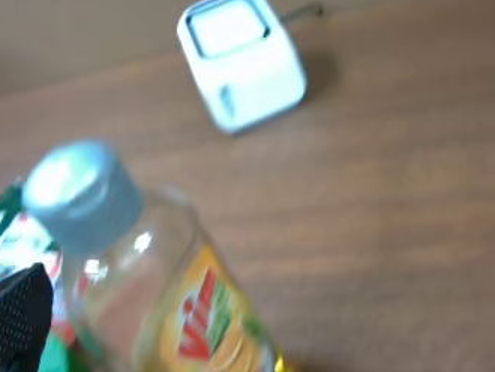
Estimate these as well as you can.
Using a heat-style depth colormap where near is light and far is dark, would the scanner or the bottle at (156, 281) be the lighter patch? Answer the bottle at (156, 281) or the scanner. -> the bottle
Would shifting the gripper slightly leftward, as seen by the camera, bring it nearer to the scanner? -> yes
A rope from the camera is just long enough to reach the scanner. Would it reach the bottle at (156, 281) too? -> yes
